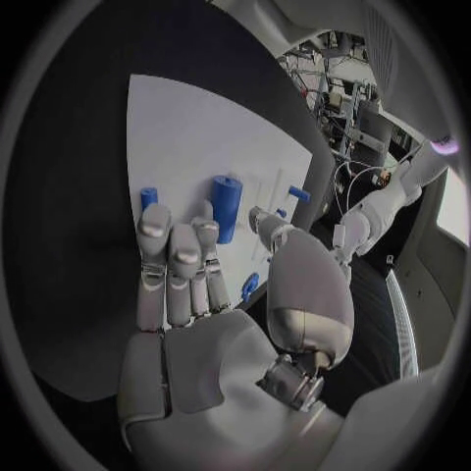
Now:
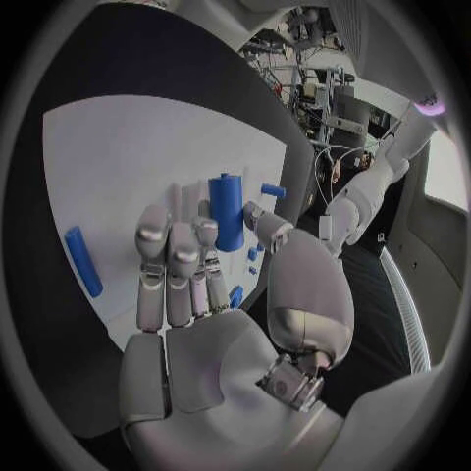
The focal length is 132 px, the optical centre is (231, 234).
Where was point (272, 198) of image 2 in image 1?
[294, 200]
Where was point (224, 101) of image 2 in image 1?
[269, 111]
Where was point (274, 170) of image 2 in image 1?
[298, 175]
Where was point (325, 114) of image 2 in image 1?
[348, 126]
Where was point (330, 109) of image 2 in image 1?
[353, 122]
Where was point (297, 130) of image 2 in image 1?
[322, 139]
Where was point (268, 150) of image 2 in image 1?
[296, 157]
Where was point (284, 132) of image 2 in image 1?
[309, 141]
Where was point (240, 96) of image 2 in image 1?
[281, 109]
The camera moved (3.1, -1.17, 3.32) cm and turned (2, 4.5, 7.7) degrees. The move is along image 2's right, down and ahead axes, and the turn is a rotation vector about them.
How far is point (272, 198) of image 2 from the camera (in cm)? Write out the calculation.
Same point in image 1: (294, 200)
Lens distortion: too large to triangulate
Depth ≈ 30.1 cm
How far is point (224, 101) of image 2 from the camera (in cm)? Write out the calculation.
Same point in image 1: (269, 111)
Lens distortion: too large to triangulate
Depth ≈ 12.7 cm
